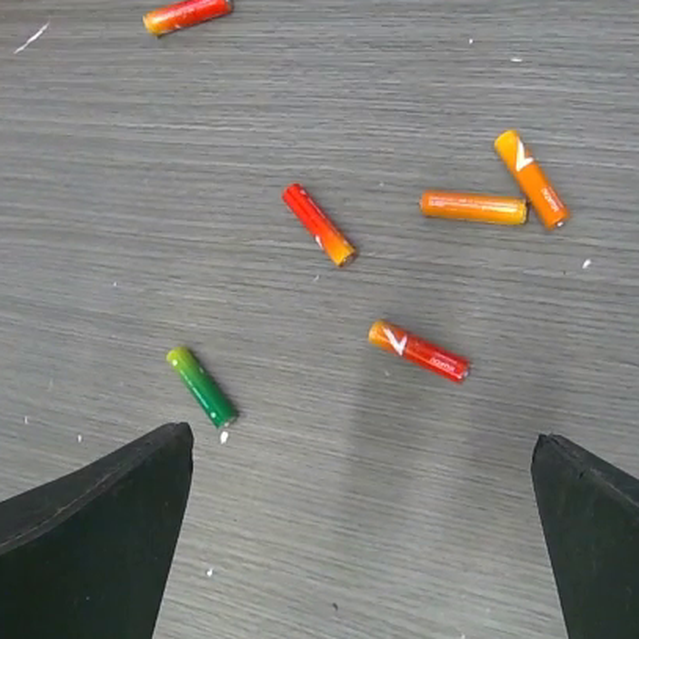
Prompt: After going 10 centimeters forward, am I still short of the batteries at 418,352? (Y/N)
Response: N

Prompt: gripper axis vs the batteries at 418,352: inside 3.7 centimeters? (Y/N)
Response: N

